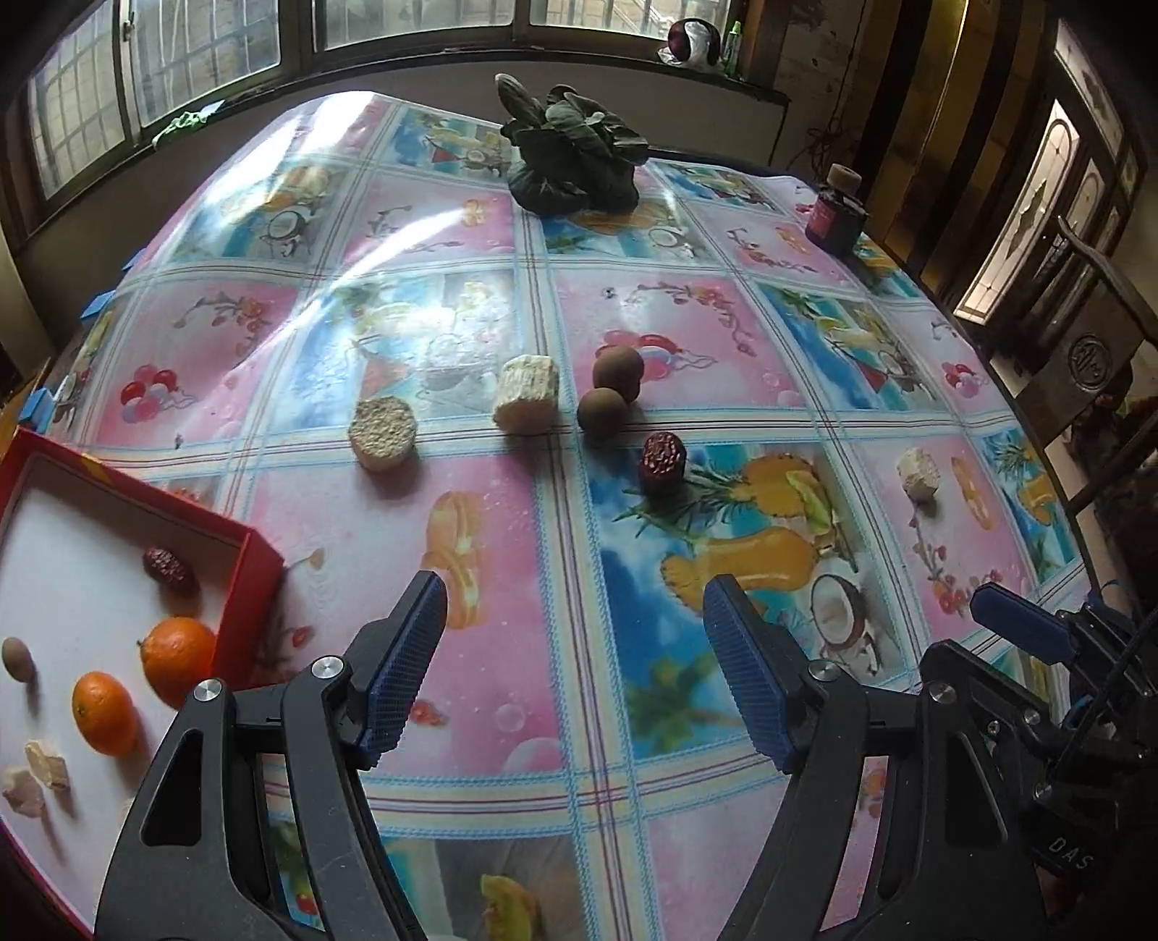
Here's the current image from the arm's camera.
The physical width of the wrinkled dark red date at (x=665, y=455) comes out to 1.9 centimeters.
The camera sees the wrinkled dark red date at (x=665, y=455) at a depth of 17.2 centimeters.
